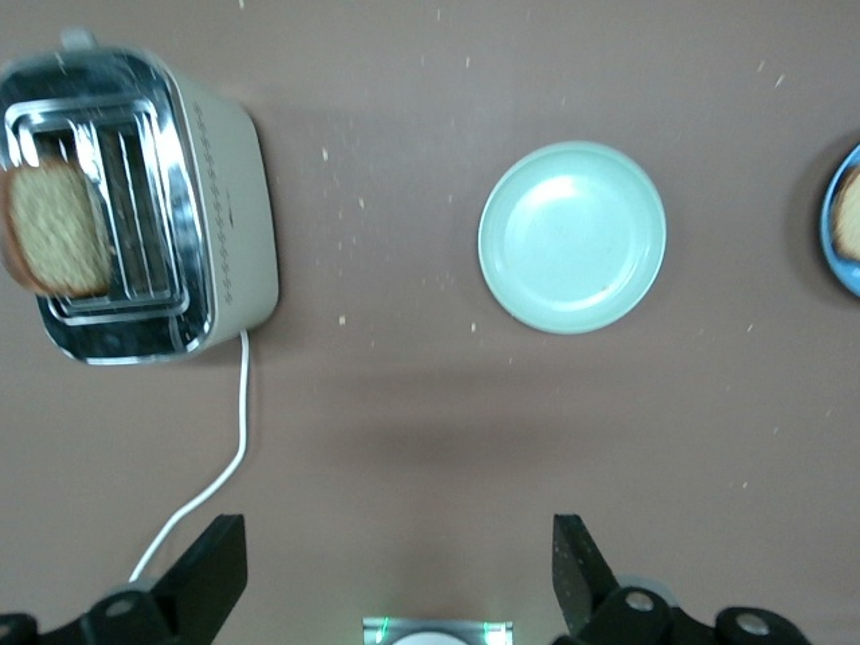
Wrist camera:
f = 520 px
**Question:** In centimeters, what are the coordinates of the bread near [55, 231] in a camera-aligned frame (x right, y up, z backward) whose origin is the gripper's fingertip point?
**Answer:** -28.2, 13.7, -23.4

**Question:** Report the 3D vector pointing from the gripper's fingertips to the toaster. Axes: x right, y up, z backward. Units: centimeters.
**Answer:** -19.7, 19.7, -23.8

